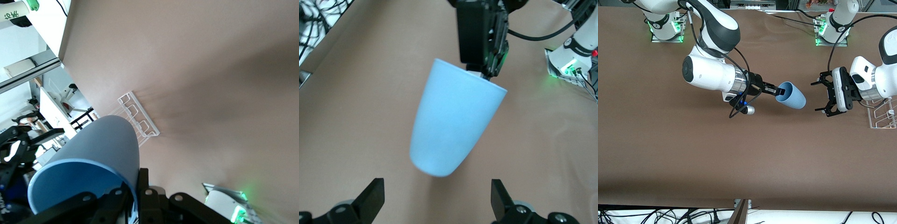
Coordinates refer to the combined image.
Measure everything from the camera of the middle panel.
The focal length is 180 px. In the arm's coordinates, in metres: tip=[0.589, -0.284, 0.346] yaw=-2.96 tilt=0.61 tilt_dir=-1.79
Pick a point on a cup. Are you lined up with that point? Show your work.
Cup: at (455, 126)
Where the gripper would land if lowered vertically: (412, 196)
Error right in the picture ≈ 0.026 m
Error up in the picture ≈ 0.067 m
Picture right, in the arm's axes = (cos(yaw), sin(yaw)) = (cos(-2.96), sin(-2.96)) = (-0.984, -0.181)
Picture up, in the arm's axes = (-sin(yaw), cos(yaw)) = (0.181, -0.984)
Move = error right * picture right + error up * picture up = 0.026 * (-0.984, -0.181) + 0.067 * (0.181, -0.984) = (-0.013, -0.071) m
Goal = tip + move = (0.589, -0.284) + (-0.013, -0.071) = (0.576, -0.355) m
Length of the move = sqrt((-0.013)^2 + (-0.071)^2) = 0.072 m
Lined up (within 0.02 m)? 0.072 >= 0.02, so no
